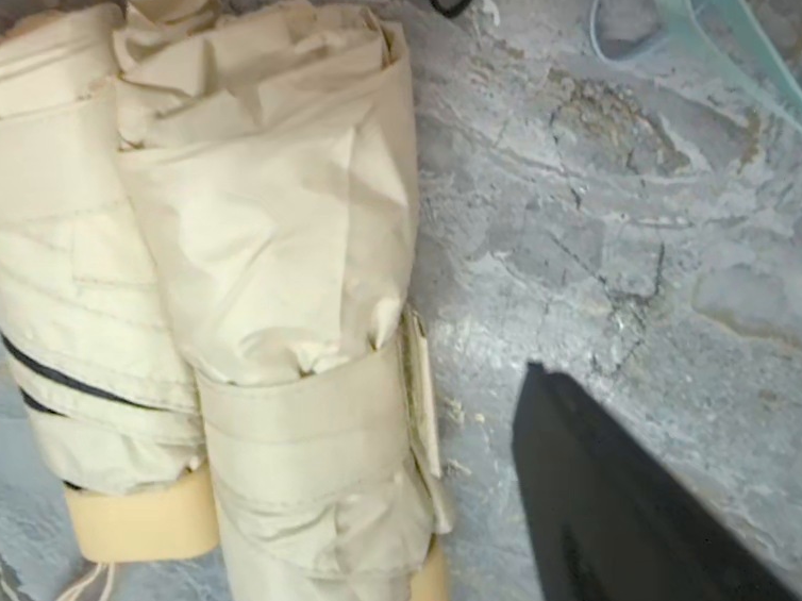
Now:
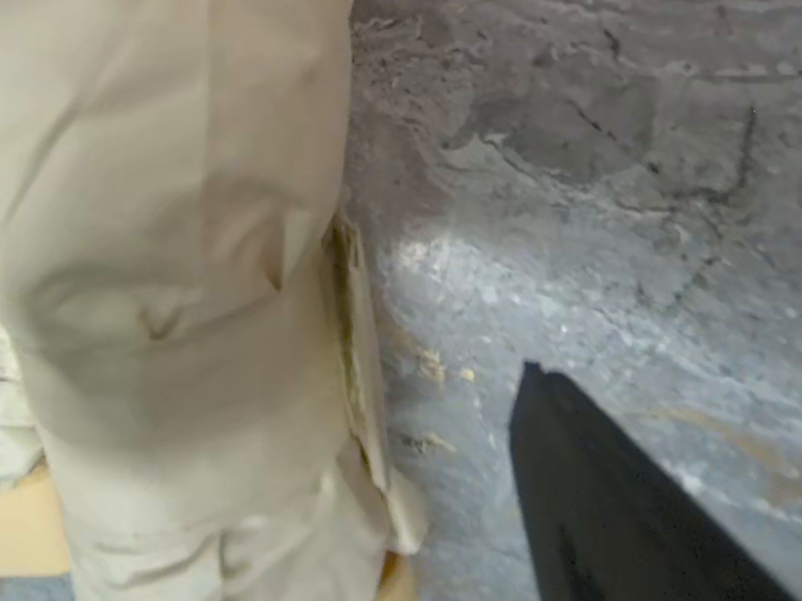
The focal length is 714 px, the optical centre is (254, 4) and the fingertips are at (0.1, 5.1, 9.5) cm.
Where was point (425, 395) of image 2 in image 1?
[451, 433]
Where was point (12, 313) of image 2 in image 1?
[219, 359]
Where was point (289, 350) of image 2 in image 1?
[379, 388]
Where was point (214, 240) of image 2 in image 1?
[343, 317]
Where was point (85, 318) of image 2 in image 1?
[263, 362]
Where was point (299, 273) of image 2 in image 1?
[387, 340]
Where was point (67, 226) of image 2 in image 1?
[260, 305]
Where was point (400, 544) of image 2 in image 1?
[439, 527]
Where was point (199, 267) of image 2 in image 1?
[334, 332]
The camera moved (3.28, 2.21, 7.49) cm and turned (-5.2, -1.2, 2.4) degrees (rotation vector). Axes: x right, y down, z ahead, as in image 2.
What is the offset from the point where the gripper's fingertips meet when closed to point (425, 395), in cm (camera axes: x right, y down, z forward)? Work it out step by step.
Same point in image 1: (451, 433)
Lens distortion: small, but non-square pixels can throw off triangulation
Depth by eye: about 14.6 cm
Right of the camera: about 3.5 cm
Down from the camera: about 7.5 cm
Offset = (right, down, depth) - fingertips = (3.5, 7.5, 14.6) - (0.1, 5.1, 9.5) = (3.4, 2.4, 5.1) cm
Between the fingers? no
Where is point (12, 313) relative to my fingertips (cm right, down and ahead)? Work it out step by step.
Same point in image 1: (219, 359)
Lens distortion: small
Corrected for the turn = (219, 359) rotated by (5.2, 1.2, -2.4) degrees = (248, 282)
Parallax in x = 248 - 12 = 236 px
Pixels from centre = 248 - 254 = -6 px
Depth = (focal length * move right - pixels from centre * move ahead) / parallax = (714 * 3.28 - (-6) * 7.49) / 236 = (2341.92 - (-44.94)) / 236 = 2386.86 / 236 = 10.1 cm
Right of the camera: about -3.4 cm
Down from the camera: about 4.1 cm
Offset = (right, down, depth) - fingertips = (-3.4, 4.1, 10.1) - (0.1, 5.1, 9.5) = (-3.5, -1.0, 0.6) cm
Between the fingers? maybe
